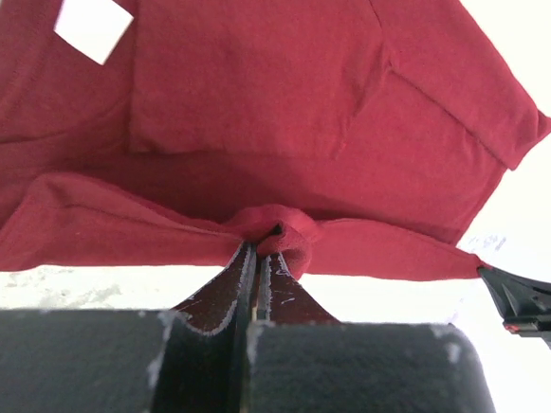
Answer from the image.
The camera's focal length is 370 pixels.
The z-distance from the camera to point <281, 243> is 5.4 in.
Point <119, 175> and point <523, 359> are 31.6 in apart.
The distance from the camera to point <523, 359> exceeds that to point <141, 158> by 17.8 in.
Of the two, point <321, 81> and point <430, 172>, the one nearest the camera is point <321, 81>.
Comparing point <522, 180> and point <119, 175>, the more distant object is point <522, 180>.
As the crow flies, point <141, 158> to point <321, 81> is 5.9 in.
